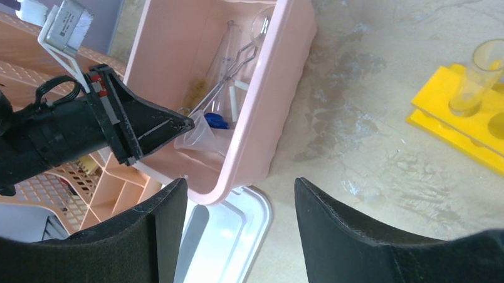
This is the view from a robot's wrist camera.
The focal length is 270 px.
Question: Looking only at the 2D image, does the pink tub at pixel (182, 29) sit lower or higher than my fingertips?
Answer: higher

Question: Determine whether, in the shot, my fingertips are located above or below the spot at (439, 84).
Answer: below

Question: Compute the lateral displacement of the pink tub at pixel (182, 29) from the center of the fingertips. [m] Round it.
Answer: left: 0.09 metres

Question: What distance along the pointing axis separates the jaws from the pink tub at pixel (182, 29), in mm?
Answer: 320 millimetres

